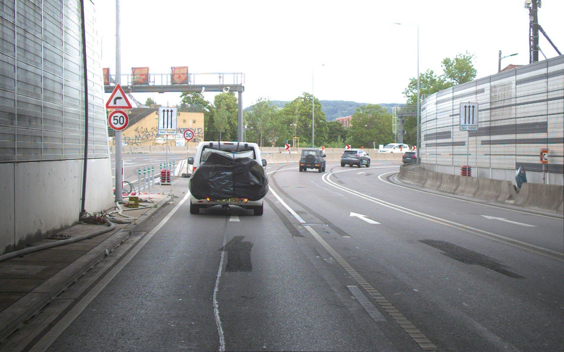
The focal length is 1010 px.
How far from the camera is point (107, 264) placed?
14.1 meters

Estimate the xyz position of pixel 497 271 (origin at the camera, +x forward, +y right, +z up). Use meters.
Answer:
(13.67, 2.95, -1.34)

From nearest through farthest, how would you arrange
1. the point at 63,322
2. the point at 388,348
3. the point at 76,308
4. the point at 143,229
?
the point at 388,348 < the point at 63,322 < the point at 76,308 < the point at 143,229

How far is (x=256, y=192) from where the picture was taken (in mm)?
23368

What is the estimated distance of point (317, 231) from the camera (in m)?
20.2

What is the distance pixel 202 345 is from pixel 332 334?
4.08 feet

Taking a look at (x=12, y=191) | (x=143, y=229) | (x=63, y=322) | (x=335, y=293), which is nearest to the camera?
(x=63, y=322)

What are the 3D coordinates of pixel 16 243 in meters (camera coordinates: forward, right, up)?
(14.37, -3.77, -1.00)

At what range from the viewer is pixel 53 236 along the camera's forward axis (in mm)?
17162

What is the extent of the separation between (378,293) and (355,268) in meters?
2.62

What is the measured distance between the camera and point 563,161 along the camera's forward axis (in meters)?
35.0

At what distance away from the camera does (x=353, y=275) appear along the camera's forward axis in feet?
42.7

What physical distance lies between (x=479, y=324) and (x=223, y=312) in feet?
8.04

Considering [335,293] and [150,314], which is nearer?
[150,314]

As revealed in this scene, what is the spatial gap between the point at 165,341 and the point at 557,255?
953 cm

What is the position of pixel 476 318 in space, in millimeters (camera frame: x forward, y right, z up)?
(9505, 1855, -1375)

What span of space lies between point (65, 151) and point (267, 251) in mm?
4597

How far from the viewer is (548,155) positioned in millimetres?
36754

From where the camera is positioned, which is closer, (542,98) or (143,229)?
(143,229)

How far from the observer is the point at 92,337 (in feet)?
27.7

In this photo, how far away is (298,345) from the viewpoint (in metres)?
8.19

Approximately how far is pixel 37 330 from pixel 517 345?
414cm

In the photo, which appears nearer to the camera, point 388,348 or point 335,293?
point 388,348
